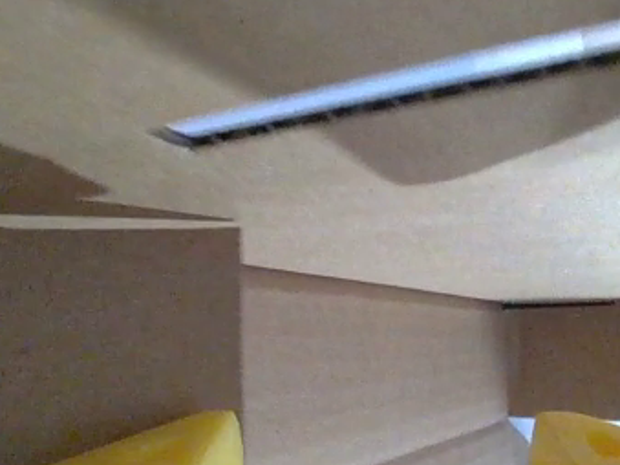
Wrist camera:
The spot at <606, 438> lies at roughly 80 mm from the camera.
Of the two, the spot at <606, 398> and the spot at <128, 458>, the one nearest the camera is the spot at <128, 458>.
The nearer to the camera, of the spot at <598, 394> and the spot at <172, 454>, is the spot at <172, 454>.
